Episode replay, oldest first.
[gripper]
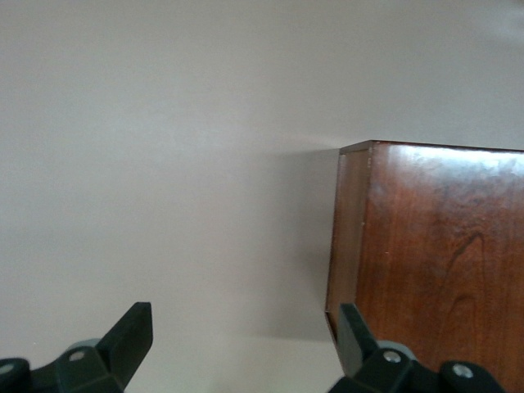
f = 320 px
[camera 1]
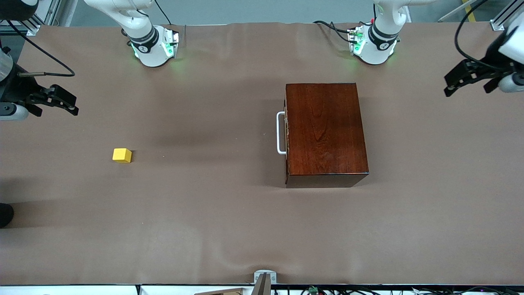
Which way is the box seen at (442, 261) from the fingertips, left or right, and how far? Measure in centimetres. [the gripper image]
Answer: right by 25.5 cm
